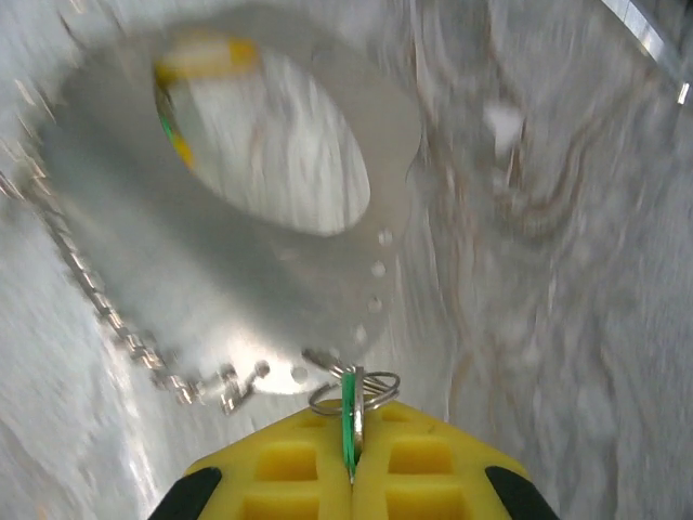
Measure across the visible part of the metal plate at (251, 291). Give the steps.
Actual span ≈ 15.4 cm
Edge pixels: (40, 154), (405, 226)
Span in the image = sqrt((405 - 40)^2 + (226 - 154)^2) = 372 px
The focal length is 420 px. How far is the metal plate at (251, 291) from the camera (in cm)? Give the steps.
Distance from the camera = focal length * actual span / span in the image = 420 * 15.4 / 372 = 17.4 cm
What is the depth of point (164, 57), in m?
0.182
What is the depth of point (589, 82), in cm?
20.1
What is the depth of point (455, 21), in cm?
19.8
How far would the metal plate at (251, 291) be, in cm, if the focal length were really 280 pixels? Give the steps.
Distance from the camera = focal length * actual span / span in the image = 280 * 15.4 / 372 = 11.6 cm
